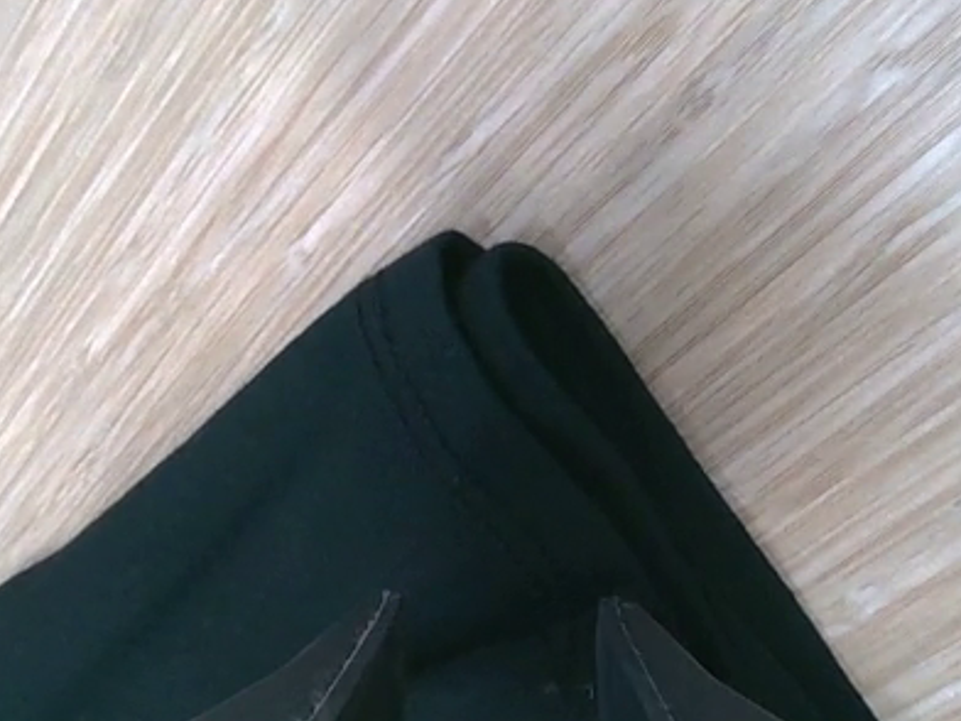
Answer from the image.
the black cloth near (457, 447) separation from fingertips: 1.6 inches.
